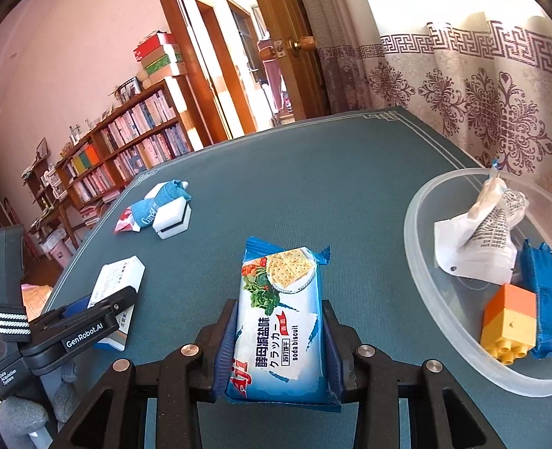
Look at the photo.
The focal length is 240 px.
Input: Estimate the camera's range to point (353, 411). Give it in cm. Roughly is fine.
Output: That's 10 centimetres.
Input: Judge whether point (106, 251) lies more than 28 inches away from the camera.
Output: No.
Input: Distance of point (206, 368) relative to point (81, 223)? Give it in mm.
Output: Approximately 2839 millimetres.
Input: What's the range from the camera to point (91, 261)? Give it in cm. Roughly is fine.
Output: It's roughly 34 centimetres from the lens.
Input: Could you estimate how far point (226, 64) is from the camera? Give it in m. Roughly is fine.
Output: Approximately 1.99 metres.
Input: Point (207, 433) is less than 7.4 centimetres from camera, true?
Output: No.
